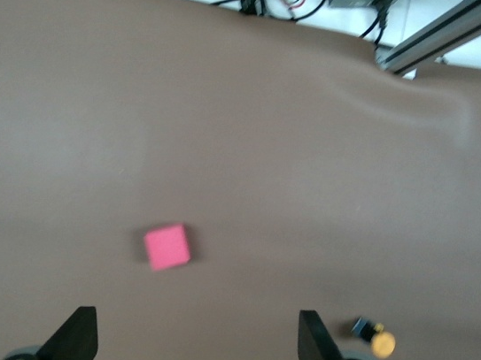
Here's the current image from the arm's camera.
Counting only the direction the gripper points, the pink cube is ahead of the jaw tips by 38.3cm.
Compared with the jaws, the pink cube is off to the left.
